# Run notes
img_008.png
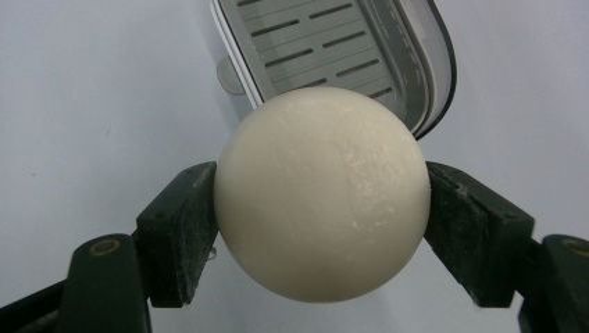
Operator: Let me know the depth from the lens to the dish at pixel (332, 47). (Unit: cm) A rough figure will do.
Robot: By my estimate, the dish at pixel (332, 47) is 15 centimeters from the camera.
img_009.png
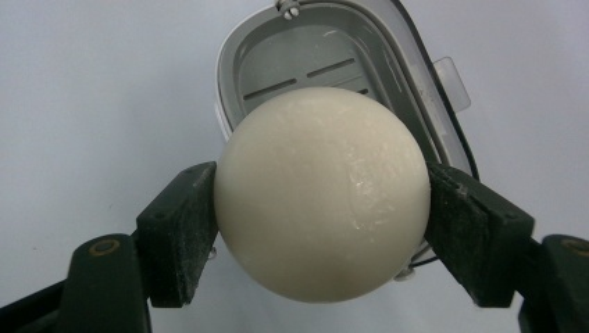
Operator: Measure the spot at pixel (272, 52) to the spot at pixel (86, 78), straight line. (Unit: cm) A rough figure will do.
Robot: The straight-line distance between the spot at pixel (272, 52) and the spot at pixel (86, 78) is 12 centimeters.
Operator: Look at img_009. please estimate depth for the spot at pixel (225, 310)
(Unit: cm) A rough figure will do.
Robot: Looking through the camera, the spot at pixel (225, 310) is about 17 centimeters away.
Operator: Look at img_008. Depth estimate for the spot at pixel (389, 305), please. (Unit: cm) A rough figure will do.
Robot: The estimated depth of the spot at pixel (389, 305) from the camera is 18 centimeters.
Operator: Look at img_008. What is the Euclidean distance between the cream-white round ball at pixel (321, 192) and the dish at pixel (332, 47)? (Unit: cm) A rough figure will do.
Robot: The estimated distance from the dish at pixel (332, 47) to the cream-white round ball at pixel (321, 192) is 10 centimeters.
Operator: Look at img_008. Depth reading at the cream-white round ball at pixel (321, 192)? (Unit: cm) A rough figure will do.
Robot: The estimated depth of the cream-white round ball at pixel (321, 192) from the camera is 8 centimeters.
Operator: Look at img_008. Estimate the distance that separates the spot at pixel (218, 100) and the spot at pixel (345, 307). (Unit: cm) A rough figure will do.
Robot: Between the spot at pixel (218, 100) and the spot at pixel (345, 307), the distance is 15 centimeters.
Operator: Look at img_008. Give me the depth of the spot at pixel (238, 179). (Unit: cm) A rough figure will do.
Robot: The spot at pixel (238, 179) sits 8 centimeters from the camera.
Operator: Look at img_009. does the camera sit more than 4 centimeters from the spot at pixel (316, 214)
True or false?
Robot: true
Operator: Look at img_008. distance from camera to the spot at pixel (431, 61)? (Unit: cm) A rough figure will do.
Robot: The estimated depth of the spot at pixel (431, 61) from the camera is 14 centimeters.
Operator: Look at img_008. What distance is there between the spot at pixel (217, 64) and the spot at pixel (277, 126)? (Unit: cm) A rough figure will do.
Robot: Measured point to point, the spot at pixel (217, 64) and the spot at pixel (277, 126) are 12 centimeters apart.
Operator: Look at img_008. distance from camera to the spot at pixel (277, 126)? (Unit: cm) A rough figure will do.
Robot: The spot at pixel (277, 126) sits 8 centimeters from the camera.
